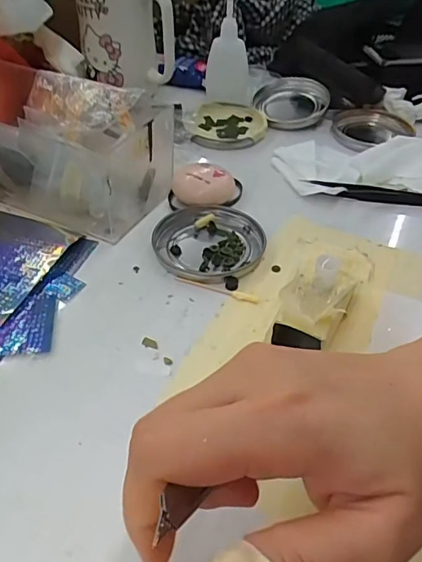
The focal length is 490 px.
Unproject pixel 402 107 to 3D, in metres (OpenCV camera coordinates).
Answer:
(0.198, -0.179, 0.517)

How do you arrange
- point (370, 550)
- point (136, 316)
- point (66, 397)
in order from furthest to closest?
1. point (136, 316)
2. point (66, 397)
3. point (370, 550)

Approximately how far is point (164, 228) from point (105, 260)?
0.174 feet

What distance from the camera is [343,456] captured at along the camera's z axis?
139 mm

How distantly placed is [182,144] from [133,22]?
0.127m

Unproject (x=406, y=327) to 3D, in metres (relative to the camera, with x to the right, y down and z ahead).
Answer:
(0.123, 0.030, 0.309)

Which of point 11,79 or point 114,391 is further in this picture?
point 11,79

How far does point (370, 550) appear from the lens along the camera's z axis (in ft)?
0.438

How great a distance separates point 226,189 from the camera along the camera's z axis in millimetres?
391

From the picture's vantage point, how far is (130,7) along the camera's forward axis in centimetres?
47.2

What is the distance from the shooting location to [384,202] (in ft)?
1.343

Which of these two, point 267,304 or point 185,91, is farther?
point 185,91

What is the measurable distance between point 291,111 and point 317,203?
20.2 cm

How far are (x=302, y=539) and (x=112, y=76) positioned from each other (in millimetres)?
479

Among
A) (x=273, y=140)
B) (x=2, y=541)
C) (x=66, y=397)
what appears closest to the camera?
(x=2, y=541)

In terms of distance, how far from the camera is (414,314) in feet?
1.035

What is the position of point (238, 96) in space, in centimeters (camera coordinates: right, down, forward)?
(3.0, -19.9, 54.1)

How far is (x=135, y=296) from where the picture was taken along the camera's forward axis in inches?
12.67

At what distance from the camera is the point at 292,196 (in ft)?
1.355

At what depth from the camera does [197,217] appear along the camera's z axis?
14.99 inches

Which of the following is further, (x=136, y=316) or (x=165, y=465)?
(x=136, y=316)

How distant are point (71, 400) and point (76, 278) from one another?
0.317ft
